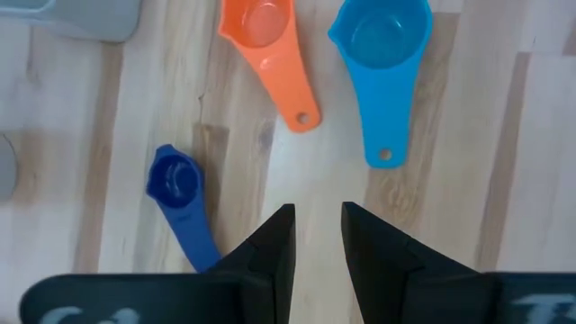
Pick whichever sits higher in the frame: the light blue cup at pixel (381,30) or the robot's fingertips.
the light blue cup at pixel (381,30)
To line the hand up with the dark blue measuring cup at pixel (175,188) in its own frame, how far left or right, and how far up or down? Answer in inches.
left by 4.8in, down by 2.4in
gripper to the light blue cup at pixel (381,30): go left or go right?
right
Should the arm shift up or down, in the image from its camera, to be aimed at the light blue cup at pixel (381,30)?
up
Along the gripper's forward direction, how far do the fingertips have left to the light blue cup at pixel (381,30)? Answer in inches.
roughly 6.3in
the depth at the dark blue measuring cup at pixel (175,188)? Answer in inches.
roughly 11.0in
